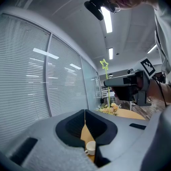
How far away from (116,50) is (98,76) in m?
2.314

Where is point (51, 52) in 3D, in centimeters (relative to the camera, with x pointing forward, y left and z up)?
(64.1, 54.2, 53.1)

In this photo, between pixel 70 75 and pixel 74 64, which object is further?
pixel 74 64

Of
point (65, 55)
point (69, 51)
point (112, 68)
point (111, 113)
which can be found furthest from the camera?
point (112, 68)

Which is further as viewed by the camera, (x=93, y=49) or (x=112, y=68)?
(x=112, y=68)

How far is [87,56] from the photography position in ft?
7.324

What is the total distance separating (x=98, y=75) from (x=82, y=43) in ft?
8.203

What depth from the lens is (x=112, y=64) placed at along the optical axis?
11.730ft

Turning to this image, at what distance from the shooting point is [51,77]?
2.057ft

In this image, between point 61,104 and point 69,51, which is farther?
point 69,51

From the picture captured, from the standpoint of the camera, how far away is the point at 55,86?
0.663m

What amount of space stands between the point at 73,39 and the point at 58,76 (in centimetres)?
149.7

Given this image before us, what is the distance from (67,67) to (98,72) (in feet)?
11.312

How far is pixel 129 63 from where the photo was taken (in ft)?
10.175

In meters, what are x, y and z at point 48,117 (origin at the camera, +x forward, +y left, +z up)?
(0.498, 0.468, -0.409)

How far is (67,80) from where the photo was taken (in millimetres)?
920

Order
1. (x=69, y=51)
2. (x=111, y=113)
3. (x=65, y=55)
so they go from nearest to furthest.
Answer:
(x=111, y=113) → (x=65, y=55) → (x=69, y=51)

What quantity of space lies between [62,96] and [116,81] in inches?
31.22

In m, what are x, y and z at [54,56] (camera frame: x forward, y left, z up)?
(0.697, 0.511, 0.493)

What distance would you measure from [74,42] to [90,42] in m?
1.182

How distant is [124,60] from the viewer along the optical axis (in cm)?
318.5

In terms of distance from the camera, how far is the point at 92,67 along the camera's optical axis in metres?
2.787

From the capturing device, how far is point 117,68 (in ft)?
11.453
